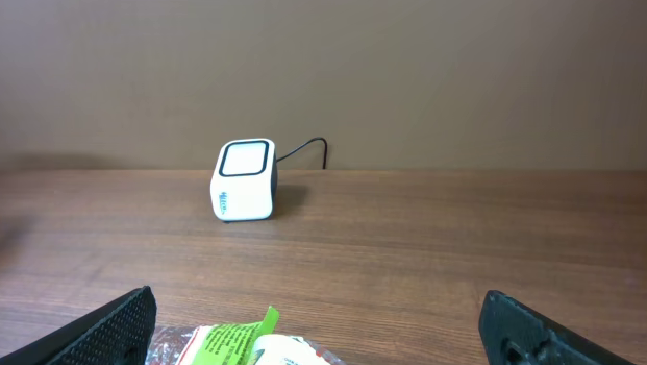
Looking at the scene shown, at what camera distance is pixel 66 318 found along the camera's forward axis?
348 mm

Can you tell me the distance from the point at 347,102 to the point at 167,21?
13.42 inches

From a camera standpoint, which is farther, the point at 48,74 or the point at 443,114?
the point at 48,74

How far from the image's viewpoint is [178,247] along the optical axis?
451mm

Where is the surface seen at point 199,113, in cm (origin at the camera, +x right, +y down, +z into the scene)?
(-23.9, -13.3, 64.5)

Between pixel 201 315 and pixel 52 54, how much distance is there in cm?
63.6

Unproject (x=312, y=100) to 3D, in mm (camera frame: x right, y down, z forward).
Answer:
(-20, -143, 593)

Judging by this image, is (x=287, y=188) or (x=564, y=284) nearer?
(x=564, y=284)

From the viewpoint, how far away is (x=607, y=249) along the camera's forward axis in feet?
1.25

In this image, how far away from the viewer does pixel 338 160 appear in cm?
63.8

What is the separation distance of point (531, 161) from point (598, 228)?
0.18m

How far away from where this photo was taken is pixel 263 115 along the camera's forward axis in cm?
62.3

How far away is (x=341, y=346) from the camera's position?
0.971ft

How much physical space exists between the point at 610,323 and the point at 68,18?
0.89m

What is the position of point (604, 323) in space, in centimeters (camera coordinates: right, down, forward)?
(24.7, 12.4, 29.8)

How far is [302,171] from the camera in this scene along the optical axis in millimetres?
647

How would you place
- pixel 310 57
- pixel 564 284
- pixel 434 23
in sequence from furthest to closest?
1. pixel 310 57
2. pixel 434 23
3. pixel 564 284

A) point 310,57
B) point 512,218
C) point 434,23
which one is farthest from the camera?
point 310,57

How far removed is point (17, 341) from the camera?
325 millimetres

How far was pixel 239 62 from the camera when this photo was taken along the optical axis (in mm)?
584

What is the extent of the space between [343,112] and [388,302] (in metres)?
0.35

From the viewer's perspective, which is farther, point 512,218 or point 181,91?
point 181,91

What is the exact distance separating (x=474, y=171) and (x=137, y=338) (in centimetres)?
59.5
